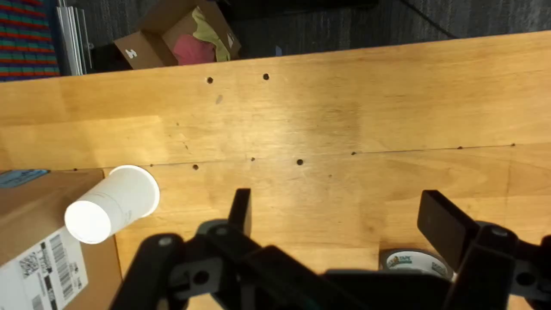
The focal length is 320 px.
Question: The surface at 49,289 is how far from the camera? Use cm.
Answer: 40.1

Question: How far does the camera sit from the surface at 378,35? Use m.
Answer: 1.288

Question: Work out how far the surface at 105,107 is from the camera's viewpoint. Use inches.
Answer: 18.7

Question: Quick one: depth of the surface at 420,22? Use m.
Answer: 1.262

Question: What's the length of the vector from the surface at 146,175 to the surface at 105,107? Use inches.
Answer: 4.7

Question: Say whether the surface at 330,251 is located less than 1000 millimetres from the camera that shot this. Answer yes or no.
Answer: Yes.

